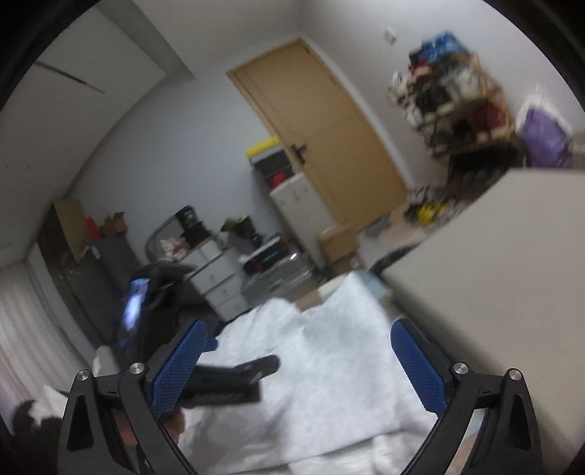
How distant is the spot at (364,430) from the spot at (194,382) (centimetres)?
Approx. 14.6cm.
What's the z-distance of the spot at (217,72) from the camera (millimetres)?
Approx. 1552mm.
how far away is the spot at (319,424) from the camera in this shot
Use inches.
Approx. 6.8in.
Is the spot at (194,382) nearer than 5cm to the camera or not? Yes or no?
No.
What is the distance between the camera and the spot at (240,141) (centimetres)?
Approx. 174.1cm.
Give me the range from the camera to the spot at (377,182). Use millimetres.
Approx. 1958mm.
